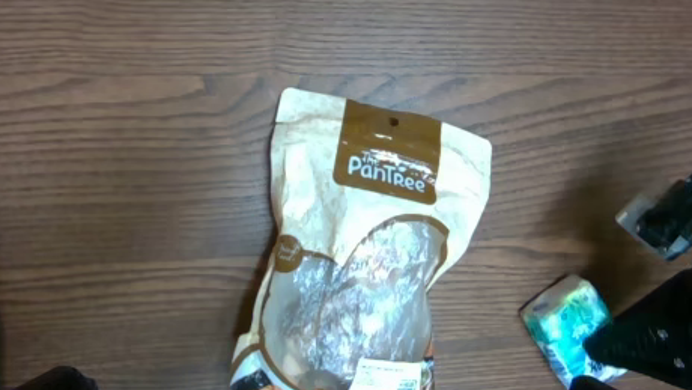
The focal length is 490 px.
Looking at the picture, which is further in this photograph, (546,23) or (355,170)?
(546,23)

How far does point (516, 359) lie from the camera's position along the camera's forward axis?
0.366 m

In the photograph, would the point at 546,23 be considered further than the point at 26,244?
Yes

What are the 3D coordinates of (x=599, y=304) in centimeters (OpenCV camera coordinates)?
(18.2, 7.9, 35.4)

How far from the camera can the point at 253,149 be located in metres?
0.333

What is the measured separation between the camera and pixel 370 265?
306mm

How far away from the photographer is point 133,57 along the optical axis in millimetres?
320

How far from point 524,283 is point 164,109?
0.940 feet

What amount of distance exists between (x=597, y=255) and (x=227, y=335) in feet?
0.935

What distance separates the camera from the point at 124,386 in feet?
1.021

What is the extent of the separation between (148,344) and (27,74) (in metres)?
0.191

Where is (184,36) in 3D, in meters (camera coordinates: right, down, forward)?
(-0.108, -0.105, 0.327)

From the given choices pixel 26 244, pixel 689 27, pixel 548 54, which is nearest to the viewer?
pixel 26 244

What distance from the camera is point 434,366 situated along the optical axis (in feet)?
1.078

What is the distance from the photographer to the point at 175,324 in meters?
0.319

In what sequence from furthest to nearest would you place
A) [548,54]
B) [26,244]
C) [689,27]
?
[689,27] > [548,54] > [26,244]

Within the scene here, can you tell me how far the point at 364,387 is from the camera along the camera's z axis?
0.301 m

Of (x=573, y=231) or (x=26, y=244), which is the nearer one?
(x=26, y=244)

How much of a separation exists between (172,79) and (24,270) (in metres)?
0.157

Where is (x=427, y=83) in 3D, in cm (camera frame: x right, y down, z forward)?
(5.8, -8.0, 35.9)

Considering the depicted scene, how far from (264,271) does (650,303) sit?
0.822ft

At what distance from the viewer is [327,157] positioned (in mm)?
316

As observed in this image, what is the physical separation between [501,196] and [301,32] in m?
0.186
